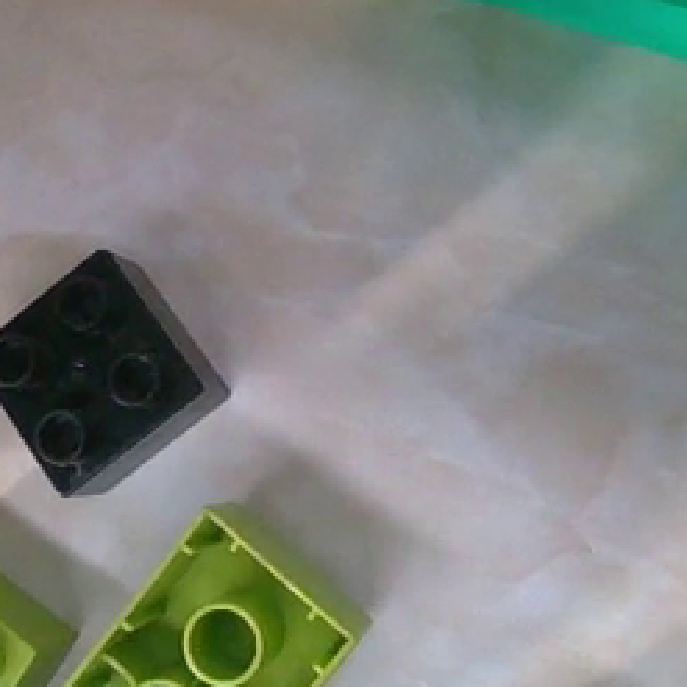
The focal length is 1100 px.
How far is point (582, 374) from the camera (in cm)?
18.6
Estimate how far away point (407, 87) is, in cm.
20.1
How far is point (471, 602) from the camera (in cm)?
18.5
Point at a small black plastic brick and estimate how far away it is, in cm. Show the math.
Pixel: (95, 371)
Opposite edges: (20, 432), (174, 316)
Size in pixels = √((174 - 20)² + (432 - 316)²) = 193 px
True size ≈ 3.3 cm
Distance from the camera = focal length · true size / size in pixels = 1100 · 3.3 / 193 = 18.8 cm
